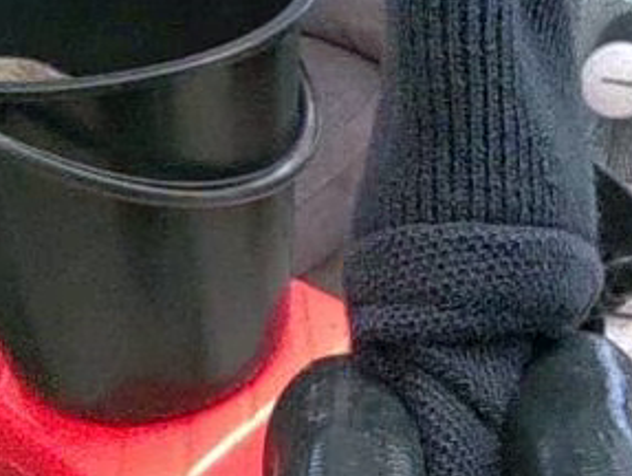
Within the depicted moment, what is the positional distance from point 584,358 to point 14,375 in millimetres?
648

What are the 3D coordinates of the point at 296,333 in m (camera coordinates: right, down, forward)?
(-0.017, 0.080, 0.741)

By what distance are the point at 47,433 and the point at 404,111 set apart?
62.5 centimetres

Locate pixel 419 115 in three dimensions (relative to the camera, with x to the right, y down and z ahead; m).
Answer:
(0.010, -0.012, 0.089)

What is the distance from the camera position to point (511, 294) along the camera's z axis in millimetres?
84

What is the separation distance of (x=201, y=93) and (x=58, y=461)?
11.95 inches

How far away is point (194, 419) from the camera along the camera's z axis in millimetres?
659

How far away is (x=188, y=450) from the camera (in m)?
0.638

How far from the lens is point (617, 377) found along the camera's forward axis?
0.270ft

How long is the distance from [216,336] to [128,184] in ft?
0.527

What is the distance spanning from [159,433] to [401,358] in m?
0.591

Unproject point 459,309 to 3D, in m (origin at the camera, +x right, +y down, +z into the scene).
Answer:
(0.014, 0.007, 0.084)

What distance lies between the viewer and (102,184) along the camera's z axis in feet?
1.634

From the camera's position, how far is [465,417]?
82 millimetres

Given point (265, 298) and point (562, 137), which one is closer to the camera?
point (562, 137)

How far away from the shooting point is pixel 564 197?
89mm

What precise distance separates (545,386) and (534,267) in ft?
0.038

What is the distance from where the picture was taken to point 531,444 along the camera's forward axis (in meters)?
0.075

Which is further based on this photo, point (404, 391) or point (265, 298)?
point (265, 298)

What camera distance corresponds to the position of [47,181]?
500mm
